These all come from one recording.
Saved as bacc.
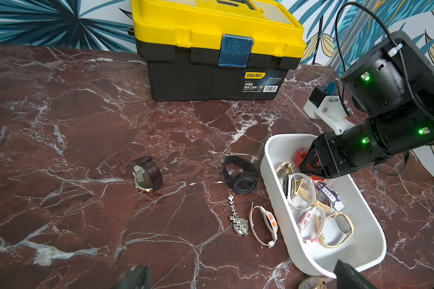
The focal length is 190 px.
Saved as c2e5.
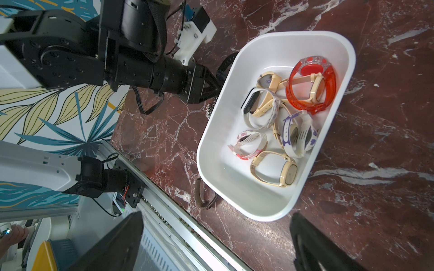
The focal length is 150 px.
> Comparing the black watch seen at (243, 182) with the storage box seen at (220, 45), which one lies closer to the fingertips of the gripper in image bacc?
the black watch
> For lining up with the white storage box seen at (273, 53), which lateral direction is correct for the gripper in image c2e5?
right
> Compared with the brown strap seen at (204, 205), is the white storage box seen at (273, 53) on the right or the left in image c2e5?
right
